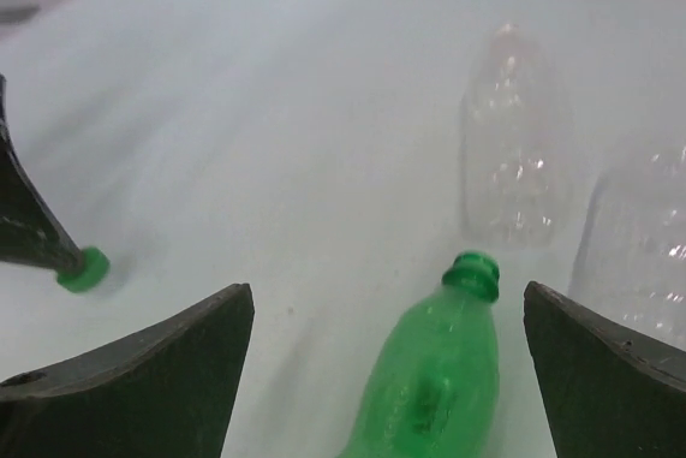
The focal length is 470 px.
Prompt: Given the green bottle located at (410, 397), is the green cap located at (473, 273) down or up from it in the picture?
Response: up

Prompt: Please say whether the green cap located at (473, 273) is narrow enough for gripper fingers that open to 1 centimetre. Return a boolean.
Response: False

